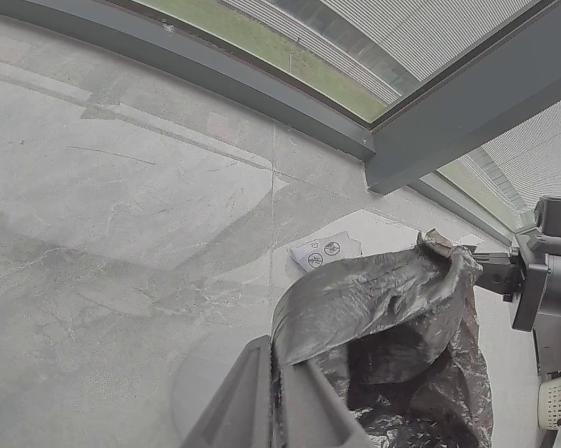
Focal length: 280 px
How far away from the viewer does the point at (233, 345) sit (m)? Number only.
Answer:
0.341
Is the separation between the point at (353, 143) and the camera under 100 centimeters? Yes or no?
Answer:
Yes
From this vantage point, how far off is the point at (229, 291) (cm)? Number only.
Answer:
36.3
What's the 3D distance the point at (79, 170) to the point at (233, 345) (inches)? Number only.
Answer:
11.6
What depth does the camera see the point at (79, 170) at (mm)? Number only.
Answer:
290
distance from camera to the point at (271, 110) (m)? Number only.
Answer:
0.503
